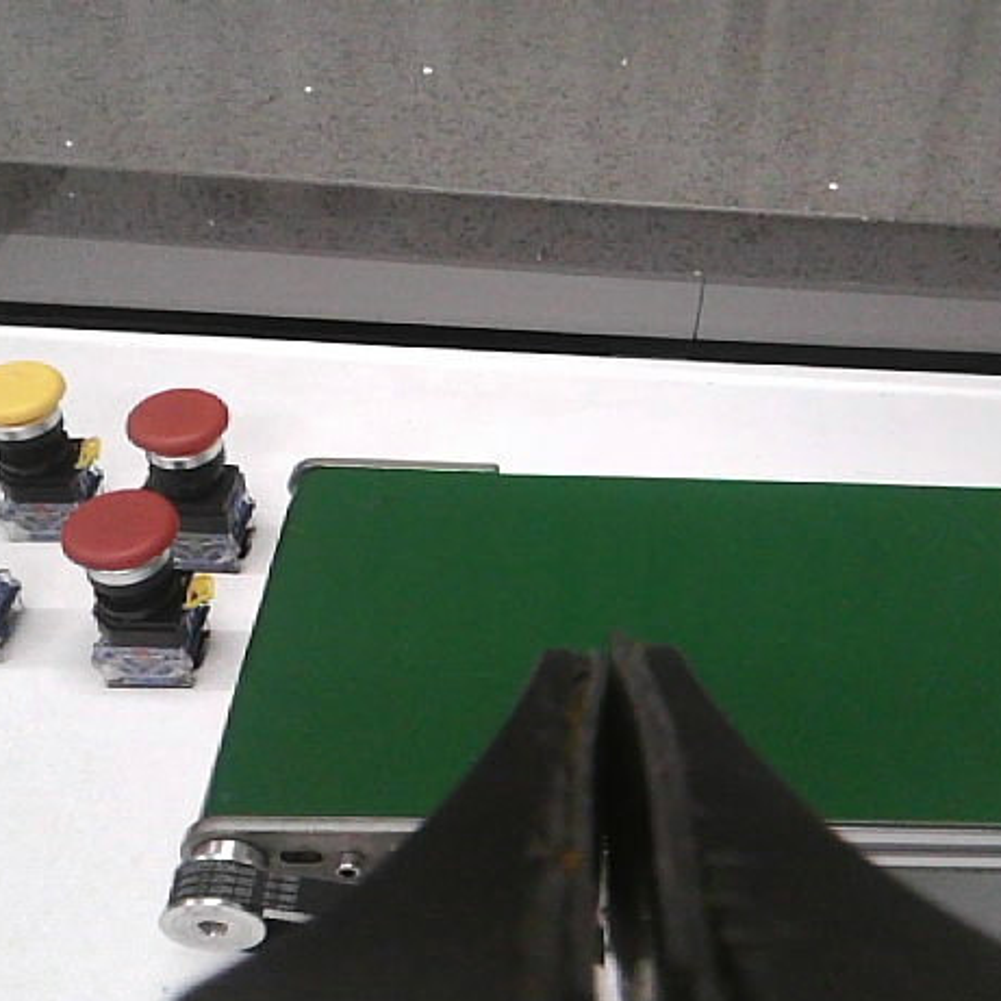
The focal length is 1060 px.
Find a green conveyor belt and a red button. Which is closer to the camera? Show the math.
Green conveyor belt: pixel (993, 656), depth: about 36.4 cm
Red button: pixel (181, 422), depth: about 41.8 cm
Depths: 36.4 < 41.8
Closer: green conveyor belt
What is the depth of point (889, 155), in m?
0.602
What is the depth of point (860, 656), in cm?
36.1
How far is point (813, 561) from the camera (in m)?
0.394
